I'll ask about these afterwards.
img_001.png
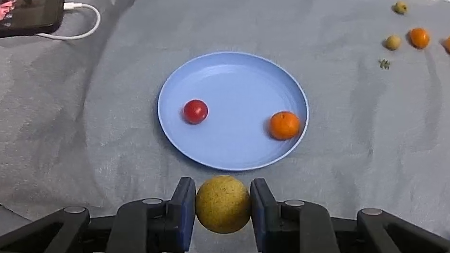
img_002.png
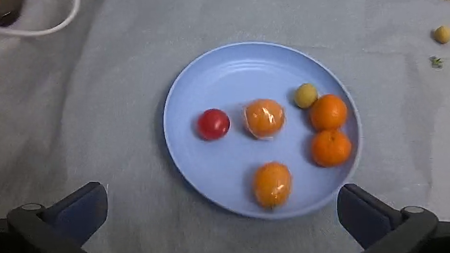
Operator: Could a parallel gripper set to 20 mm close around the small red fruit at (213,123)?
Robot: nope
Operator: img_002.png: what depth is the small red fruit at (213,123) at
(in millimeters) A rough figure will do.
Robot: Depth: 337 mm.
